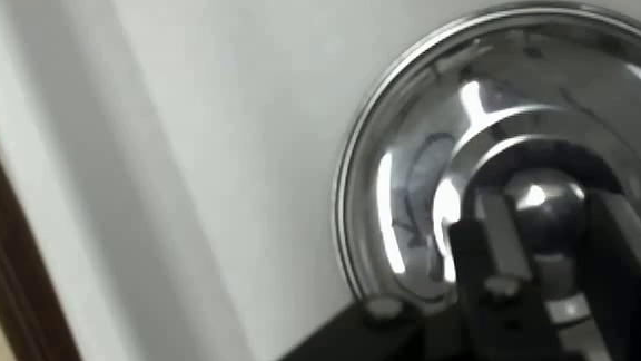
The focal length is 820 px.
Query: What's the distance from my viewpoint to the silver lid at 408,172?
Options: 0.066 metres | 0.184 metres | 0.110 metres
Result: 0.184 metres
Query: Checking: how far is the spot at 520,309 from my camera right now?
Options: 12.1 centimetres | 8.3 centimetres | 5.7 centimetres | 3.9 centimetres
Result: 12.1 centimetres
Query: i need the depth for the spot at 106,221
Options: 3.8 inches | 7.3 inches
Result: 7.3 inches
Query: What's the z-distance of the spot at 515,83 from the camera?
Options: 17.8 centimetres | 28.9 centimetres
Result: 17.8 centimetres
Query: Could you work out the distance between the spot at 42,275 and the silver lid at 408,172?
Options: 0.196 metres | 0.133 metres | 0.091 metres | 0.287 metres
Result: 0.091 metres
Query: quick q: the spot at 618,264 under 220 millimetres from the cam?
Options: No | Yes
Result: Yes
